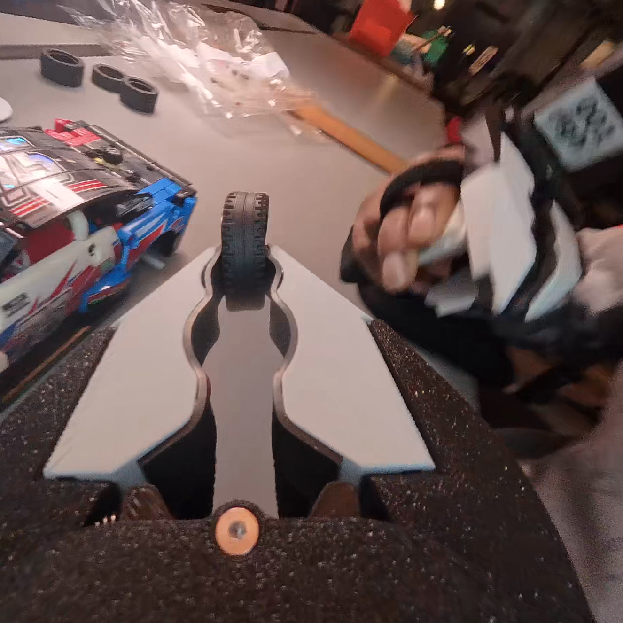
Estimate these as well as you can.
Of the toy race car seen at x=10, y=252 and the spot at pixel x=594, y=73, the one sitting further away is the spot at pixel x=594, y=73.
The z-distance from the camera to the grey table seen at x=268, y=150 is 0.516 m.
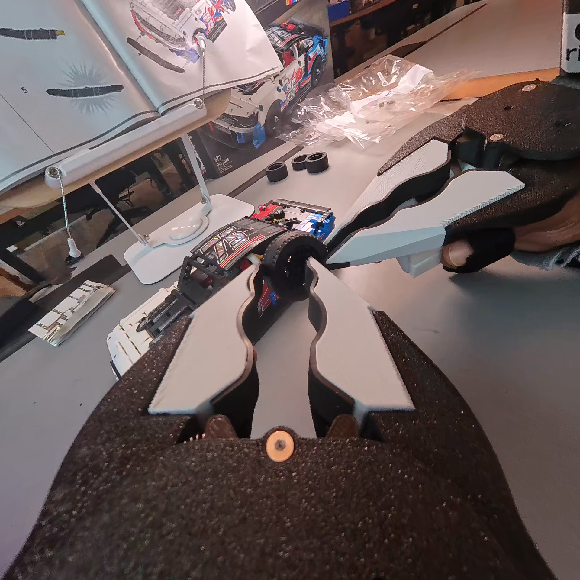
Of the brick-built race car seen at x=219, y=251 and the small black wheel seen at x=290, y=266, the one sitting further away is the brick-built race car.
The z-distance from the camera to the white book stand seen at x=188, y=226 is 0.438 m.
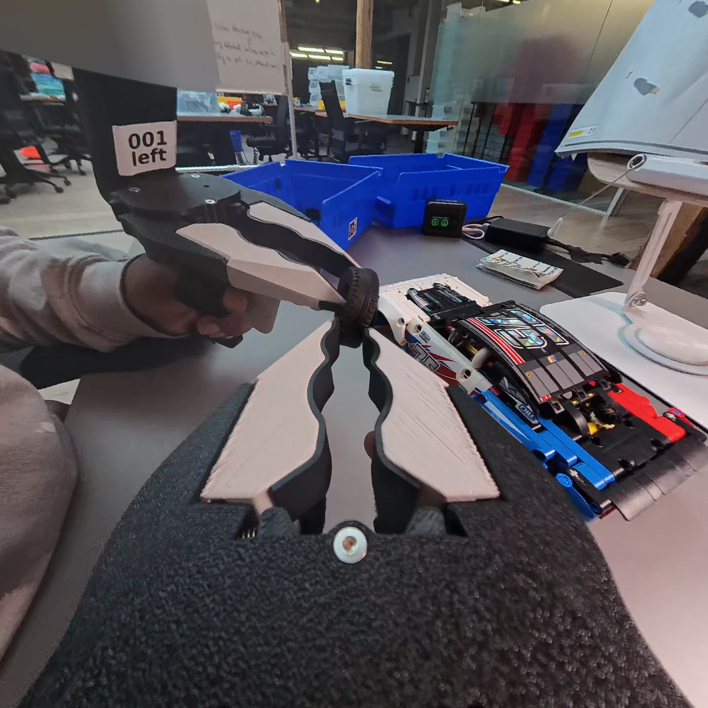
Of the folded sheet seen at x=519, y=268 and the car seen at x=517, y=367, the one sitting further away is the folded sheet.
The z-distance from the camera to the wheel seen at x=362, y=291 is 0.144 m.
